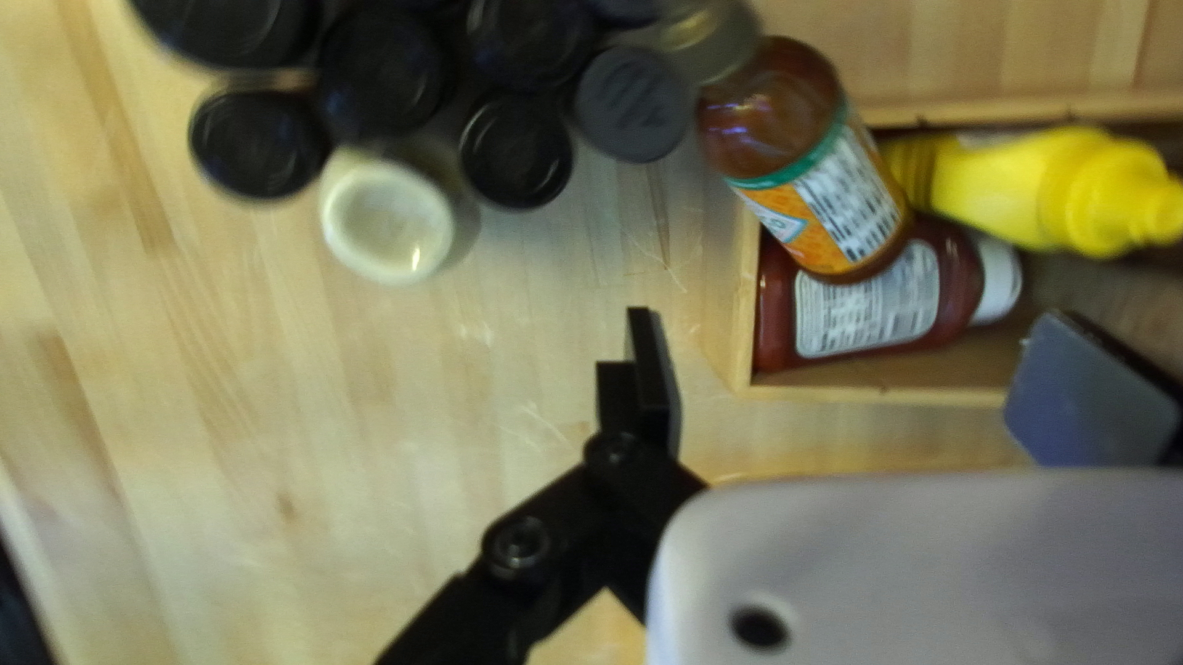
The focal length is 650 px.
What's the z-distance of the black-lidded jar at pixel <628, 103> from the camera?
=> 0.238 meters.
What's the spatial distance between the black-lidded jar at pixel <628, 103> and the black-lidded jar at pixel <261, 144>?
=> 0.133 meters
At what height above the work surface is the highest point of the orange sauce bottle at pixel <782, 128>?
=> It reaches 0.129 meters.
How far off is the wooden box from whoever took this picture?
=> Roughly 0.358 meters.
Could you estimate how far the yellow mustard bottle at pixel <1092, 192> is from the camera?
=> 0.239 meters or so.
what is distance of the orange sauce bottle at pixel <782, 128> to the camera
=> Approximately 0.234 meters.
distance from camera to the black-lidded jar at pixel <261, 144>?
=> Maybe 0.231 meters.
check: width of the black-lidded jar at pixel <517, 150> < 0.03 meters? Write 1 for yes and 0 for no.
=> 0
